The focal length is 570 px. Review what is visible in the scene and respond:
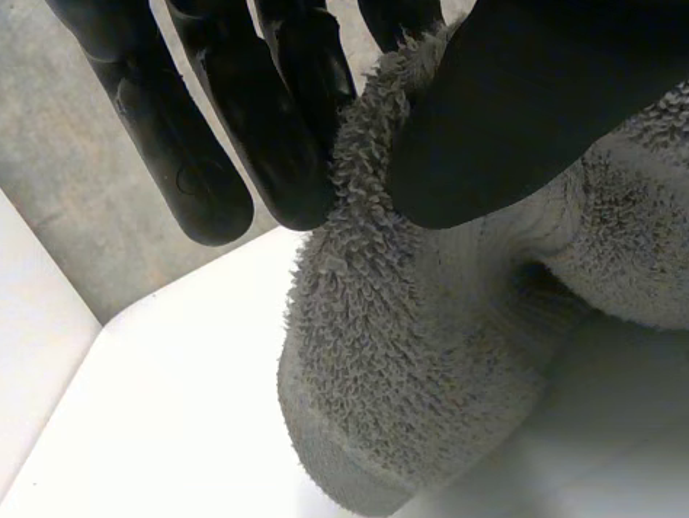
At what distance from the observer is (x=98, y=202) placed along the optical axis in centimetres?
67.6

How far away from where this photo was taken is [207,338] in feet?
1.648

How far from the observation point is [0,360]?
0.504 metres

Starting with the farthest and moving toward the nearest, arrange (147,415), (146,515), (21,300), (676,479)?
(21,300), (147,415), (146,515), (676,479)

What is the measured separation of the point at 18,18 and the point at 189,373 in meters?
0.435

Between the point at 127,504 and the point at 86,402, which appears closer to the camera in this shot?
the point at 127,504

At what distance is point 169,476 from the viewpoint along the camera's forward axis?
0.339m

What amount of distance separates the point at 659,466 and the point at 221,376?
309mm

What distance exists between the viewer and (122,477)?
1.197ft

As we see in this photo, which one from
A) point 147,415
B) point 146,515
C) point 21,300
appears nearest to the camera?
point 146,515

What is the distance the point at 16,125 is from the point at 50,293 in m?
0.189

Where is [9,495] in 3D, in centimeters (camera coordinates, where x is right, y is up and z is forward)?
(-24.1, -17.0, 42.7)

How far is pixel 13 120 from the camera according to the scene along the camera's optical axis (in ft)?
2.079

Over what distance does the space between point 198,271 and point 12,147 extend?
9.63 inches

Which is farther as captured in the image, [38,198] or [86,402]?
[38,198]

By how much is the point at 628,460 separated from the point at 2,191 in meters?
0.680

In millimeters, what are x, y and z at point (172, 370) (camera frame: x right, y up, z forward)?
(-141, -91, 478)

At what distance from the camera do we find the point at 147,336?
58.0cm

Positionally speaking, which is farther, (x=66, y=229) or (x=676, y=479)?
(x=66, y=229)

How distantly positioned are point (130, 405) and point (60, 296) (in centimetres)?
25.9

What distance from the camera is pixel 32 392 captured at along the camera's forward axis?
1.713ft

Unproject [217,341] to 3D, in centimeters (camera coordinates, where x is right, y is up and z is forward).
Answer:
(-10.6, -6.8, 48.5)

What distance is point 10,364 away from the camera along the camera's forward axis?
0.514 metres
